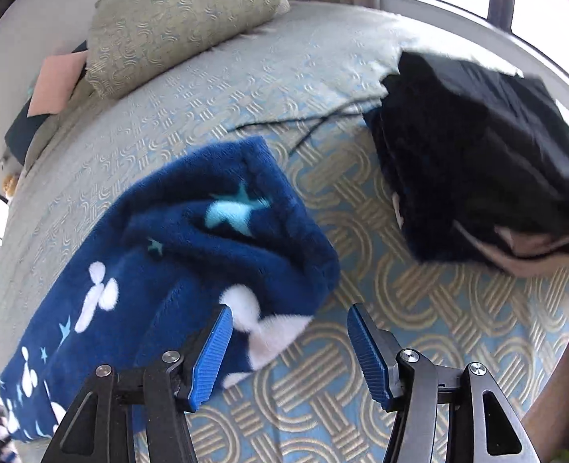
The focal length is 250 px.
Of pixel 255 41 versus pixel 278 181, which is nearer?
pixel 278 181

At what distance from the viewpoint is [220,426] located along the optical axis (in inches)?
5.94

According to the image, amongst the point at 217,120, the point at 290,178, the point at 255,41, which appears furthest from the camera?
the point at 255,41

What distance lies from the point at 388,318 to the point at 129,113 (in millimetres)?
657

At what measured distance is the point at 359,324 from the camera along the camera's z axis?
94mm

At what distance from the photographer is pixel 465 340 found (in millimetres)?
145

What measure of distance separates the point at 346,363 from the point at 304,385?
0.036 m

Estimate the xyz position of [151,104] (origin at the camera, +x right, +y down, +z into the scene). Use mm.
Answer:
(-301, -290, 441)

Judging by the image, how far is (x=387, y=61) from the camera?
326 mm

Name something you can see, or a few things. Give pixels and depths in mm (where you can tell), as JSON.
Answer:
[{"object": "pillow", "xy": [181, 20]}, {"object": "pants", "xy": [193, 251], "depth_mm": 183}, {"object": "thin black cord", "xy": [323, 119]}]

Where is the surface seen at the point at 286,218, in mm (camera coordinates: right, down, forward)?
(1, -9, 177)

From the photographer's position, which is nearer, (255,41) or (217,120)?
(217,120)

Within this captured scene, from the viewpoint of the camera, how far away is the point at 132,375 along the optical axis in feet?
0.199

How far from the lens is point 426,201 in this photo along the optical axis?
0.165m

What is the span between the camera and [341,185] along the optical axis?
0.766ft

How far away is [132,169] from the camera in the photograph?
335mm

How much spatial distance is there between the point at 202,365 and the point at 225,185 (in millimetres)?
159

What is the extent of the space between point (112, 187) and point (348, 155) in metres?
0.364
